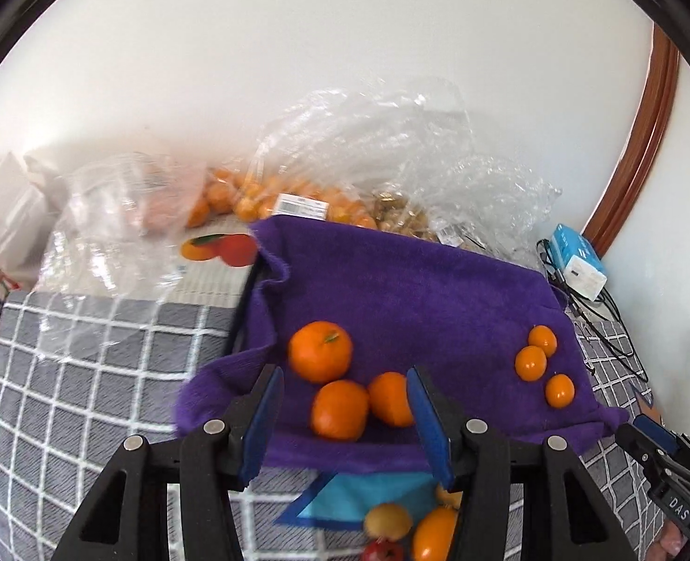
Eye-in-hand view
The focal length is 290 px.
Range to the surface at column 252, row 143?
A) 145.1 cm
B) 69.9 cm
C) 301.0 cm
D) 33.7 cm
D
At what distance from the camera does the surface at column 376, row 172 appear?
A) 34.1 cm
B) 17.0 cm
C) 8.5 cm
A
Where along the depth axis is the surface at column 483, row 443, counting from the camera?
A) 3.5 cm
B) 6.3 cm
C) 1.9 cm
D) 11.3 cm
B
